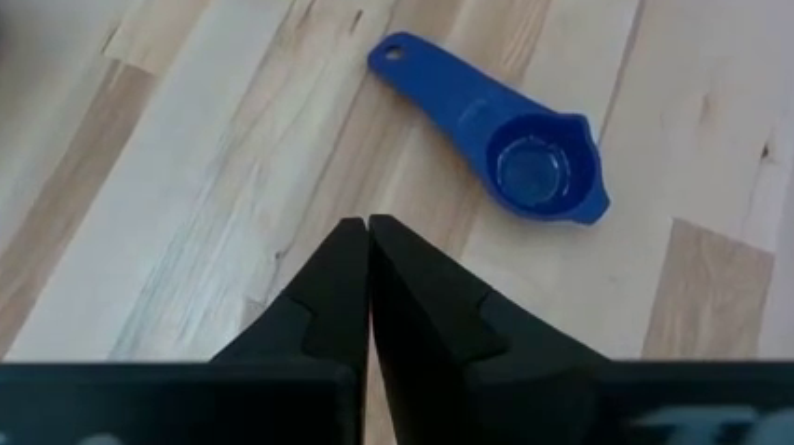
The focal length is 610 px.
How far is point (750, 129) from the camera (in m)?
0.30
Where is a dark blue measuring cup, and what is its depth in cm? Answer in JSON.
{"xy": [524, 144], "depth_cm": 29.1}
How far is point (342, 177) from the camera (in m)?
0.30
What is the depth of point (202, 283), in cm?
28.6
